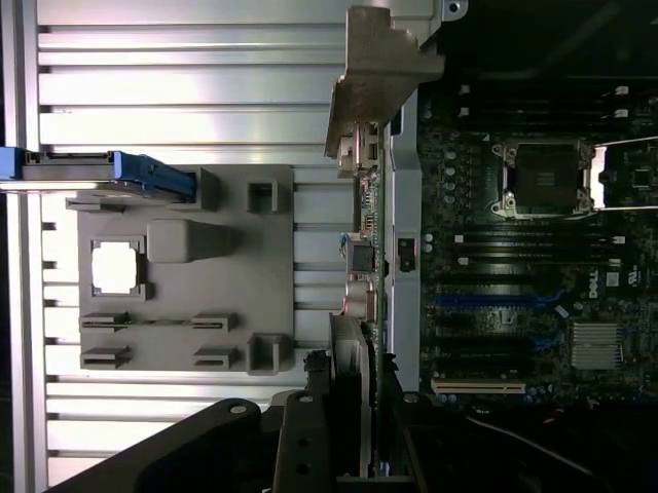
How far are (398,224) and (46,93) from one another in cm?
40.4

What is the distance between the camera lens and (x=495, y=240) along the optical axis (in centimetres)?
38.5

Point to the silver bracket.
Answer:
(375,77)

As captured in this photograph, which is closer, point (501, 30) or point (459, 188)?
point (501, 30)

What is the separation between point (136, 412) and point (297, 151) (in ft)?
1.052

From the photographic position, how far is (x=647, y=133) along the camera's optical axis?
1.243 ft

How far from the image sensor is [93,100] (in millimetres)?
413

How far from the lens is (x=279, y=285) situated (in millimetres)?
408

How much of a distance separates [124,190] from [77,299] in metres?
0.205

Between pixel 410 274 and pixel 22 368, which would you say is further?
pixel 22 368

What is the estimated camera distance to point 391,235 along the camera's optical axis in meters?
0.243

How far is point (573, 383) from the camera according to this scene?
39.1 cm

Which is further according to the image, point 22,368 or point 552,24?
point 22,368

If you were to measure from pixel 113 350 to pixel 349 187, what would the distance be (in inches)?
11.23

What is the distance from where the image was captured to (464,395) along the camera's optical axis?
0.386 metres

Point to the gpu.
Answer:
(372,236)

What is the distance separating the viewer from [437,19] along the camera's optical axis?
23.6cm

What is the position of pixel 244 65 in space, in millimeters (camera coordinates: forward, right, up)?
(404, -84, 187)

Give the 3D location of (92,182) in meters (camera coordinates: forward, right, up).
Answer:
(0.259, -0.152, 0.045)
